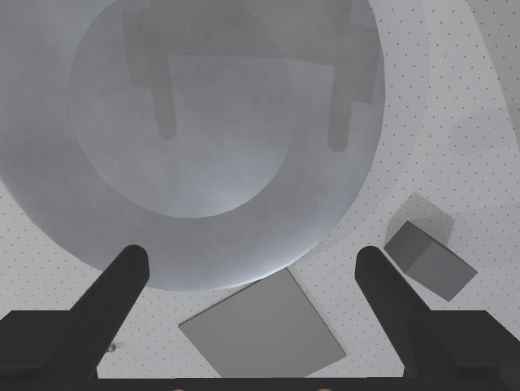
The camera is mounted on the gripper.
Along the camera's viewing axis, the bolt @ 111,348 is 27.1cm out.
The depth at the point at 431,197 is 23.9cm.
The block @ 429,261 lies at roughly 21.3cm from the camera.
